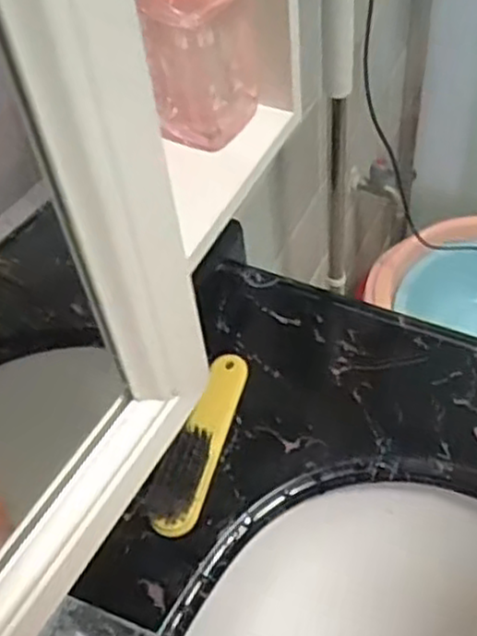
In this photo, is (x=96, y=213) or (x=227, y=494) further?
(x=227, y=494)

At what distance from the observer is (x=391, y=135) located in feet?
4.09

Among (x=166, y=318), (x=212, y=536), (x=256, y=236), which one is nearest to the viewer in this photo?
(x=166, y=318)

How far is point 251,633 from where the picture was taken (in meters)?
0.63

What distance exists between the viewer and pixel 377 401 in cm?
64.5

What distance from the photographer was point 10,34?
0.671ft

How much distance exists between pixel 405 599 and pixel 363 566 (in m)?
0.04

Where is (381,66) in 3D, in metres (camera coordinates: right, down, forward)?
(0.230, -0.406, 1.140)

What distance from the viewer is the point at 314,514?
2.054ft

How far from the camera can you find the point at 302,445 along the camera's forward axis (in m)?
0.62

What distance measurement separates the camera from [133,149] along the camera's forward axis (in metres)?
0.26

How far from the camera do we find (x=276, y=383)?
666 millimetres

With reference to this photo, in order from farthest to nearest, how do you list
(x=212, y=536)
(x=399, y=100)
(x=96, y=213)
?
1. (x=399, y=100)
2. (x=212, y=536)
3. (x=96, y=213)

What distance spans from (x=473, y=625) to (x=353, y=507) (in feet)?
0.43

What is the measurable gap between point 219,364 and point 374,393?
0.14 m

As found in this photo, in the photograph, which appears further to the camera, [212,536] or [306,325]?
[306,325]

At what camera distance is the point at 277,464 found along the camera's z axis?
0.61 meters

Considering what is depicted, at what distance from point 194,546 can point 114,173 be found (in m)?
0.39

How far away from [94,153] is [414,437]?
0.45m

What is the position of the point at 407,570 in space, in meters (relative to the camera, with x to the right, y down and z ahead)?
(0.141, 0.208, 0.611)

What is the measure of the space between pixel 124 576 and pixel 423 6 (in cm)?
89.1

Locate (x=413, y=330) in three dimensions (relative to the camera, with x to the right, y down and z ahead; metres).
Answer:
(0.167, 0.012, 0.687)

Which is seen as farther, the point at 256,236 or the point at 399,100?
the point at 399,100
